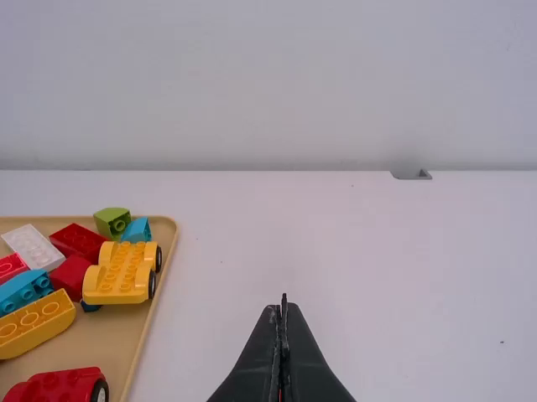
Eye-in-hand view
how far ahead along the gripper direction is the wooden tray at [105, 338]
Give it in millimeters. around 137 millimeters
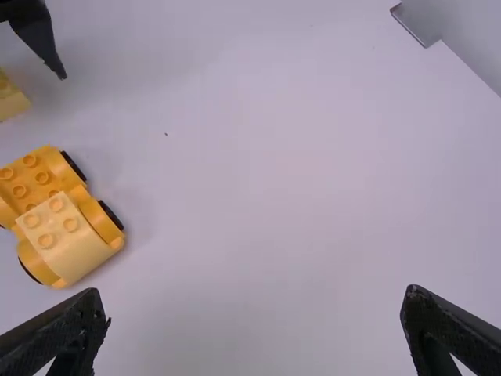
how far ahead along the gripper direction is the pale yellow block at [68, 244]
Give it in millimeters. around 83 millimeters
